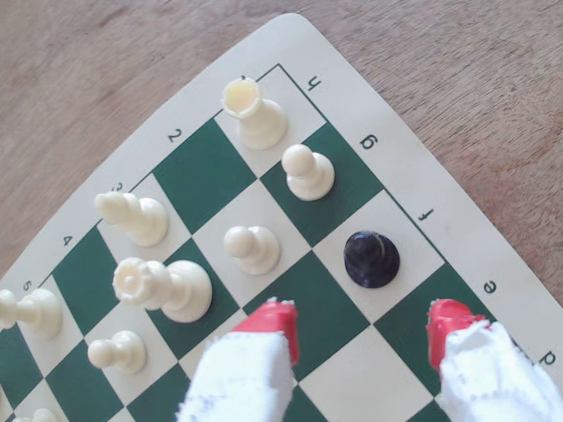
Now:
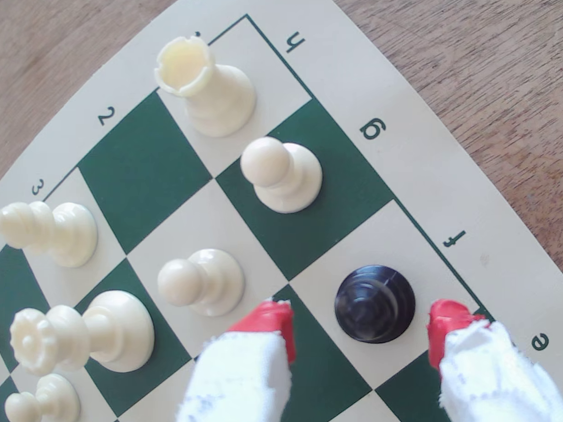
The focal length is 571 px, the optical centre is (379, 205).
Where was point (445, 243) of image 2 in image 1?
[419, 218]
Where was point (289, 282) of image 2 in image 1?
[311, 248]
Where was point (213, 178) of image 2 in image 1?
[257, 178]
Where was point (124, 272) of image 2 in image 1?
[189, 247]
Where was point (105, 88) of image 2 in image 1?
[172, 116]
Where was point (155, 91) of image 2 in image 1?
[213, 118]
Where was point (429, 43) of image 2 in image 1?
[407, 82]
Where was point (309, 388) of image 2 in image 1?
[326, 323]
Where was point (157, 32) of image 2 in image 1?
[211, 75]
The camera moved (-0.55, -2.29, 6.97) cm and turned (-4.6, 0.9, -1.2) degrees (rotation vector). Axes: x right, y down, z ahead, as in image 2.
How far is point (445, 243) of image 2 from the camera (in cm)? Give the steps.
Match in image 1: (419, 218)
Lens distortion: small
Without the rotation = (419, 218) rotated by (4.6, -0.9, 1.2) degrees = (410, 173)
Disparity in y = 173 - 243 = -70 px
Pixels from centre = 173 - 205 = -32 px
Depth = (focal length * move down - pixels from centre * move ahead) / disparity = (571 * (-2.29) - (-32) * 6.97) / (-70) = (-1307.59 - (-223.04)) / (-70) = -1084.55 / (-70) = 15.5 cm
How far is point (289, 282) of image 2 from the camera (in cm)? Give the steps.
Match in image 1: (311, 248)
Lens distortion: small
Without the rotation = (311, 248) rotated by (4.6, -0.9, 1.2) degrees = (302, 201)
Disparity in y = 201 - 282 = -81 px
Pixels from centre = 201 - 205 = -4 px
Depth = (focal length * move down - pixels from centre * move ahead) / disparity = (571 * (-2.29) - (-4) * 6.97) / (-81) = (-1307.59 - (-27.88)) / (-81) = -1279.71 / (-81) = 15.8 cm
